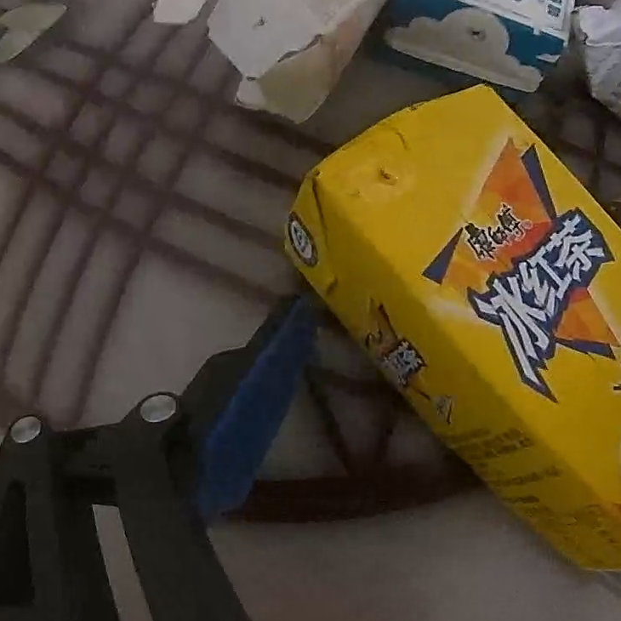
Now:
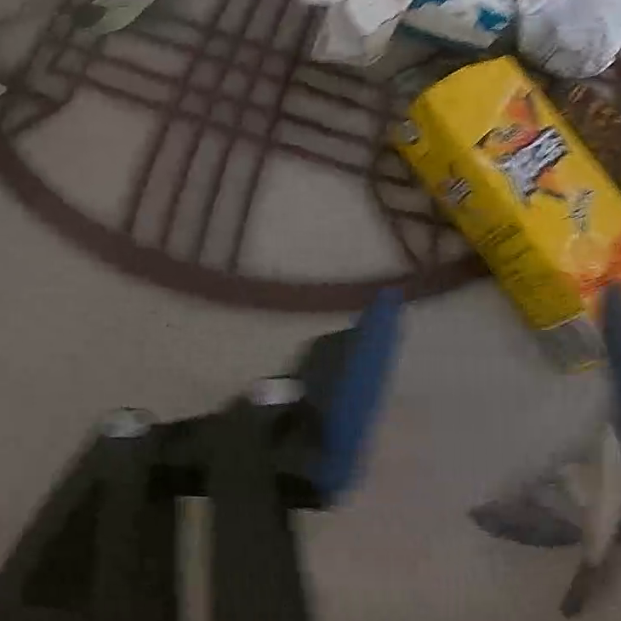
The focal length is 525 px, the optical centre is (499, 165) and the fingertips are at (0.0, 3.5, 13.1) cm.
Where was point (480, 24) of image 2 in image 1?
[514, 51]
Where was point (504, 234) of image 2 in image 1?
[501, 444]
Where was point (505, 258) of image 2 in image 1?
[508, 477]
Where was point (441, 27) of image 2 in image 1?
[454, 56]
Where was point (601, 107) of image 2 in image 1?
out of view
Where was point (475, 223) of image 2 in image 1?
[442, 417]
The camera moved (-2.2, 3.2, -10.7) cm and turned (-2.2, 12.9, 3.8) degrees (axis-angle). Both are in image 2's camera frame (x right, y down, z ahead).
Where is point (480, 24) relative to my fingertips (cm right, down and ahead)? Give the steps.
Match in image 1: (514, 51)
Lens distortion: small
Corrected for the turn = (514, 51) rotated by (2.2, -12.9, -3.8) degrees = (385, 30)
Disparity in x = 385 - 480 = -95 px
Pixels from centre = 385 - 499 = -114 px
Depth = (focal length × move right - pixels from centre × move ahead) / disparity = (525 × (-2.2) - (-114) × (-10.7)) / (-95) = (-1155 - 1219.8) / (-95) = -2374.8 / (-95) = 25.0 cm
Right of the camera ≈ -0.9 cm
Down from the camera ≈ -6.9 cm
Offset = (right, down, depth) - fingertips = (-0.9, -6.9, 25.0) - (0.0, 3.5, 13.1) = (-0.9, -10.4, 11.9) cm
Would the fingertips close on that exact spot? no
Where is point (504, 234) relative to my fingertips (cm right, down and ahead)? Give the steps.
Match in image 1: (501, 444)
Lens distortion: too large to triangulate
Depth ≈ 20.3 cm
Right of the camera = (x - centre x) × depth / focal length = (504 - 499) × 20.3 / 525 = 0.2 cm
Down from the camera = (y - centre y) × depth / focal length = (234 - 165) × 20.3 / 525 = 2.7 cm
Offset = (right, down, depth) - fingertips = (0.2, 2.7, 20.3) - (0.0, 3.5, 13.1) = (0.2, -0.8, 7.2) cm
Would the fingertips close on that exact spot? no
